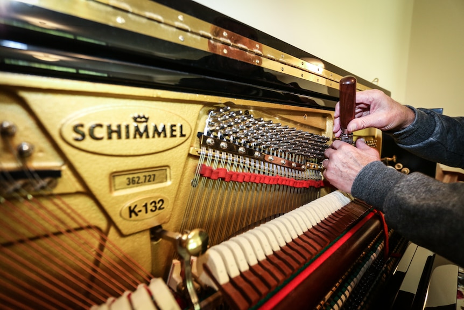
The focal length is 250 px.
Weighing the surface at (41, 117) against the serial number plate at (139, 179) for camera distance, the nearer is the surface at (41, 117).
Weighing the surface at (155, 257) against the schimmel logo badge for camera distance, the nearer is the schimmel logo badge.
Weighing the surface at (152, 138) against the surface at (217, 150) for camera distance, the nearer is the surface at (152, 138).
